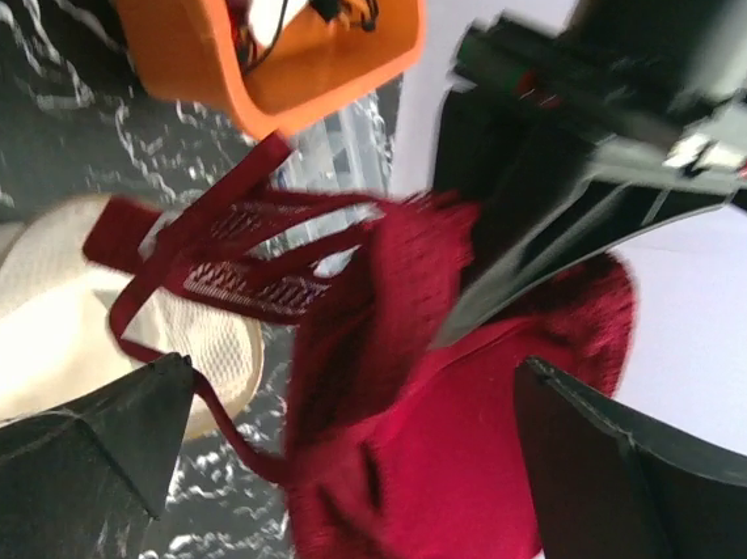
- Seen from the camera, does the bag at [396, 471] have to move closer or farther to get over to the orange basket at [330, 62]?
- farther
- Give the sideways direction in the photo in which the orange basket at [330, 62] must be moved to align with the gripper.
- right
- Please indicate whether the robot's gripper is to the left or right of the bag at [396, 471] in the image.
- left
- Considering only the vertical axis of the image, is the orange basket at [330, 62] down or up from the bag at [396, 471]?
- up
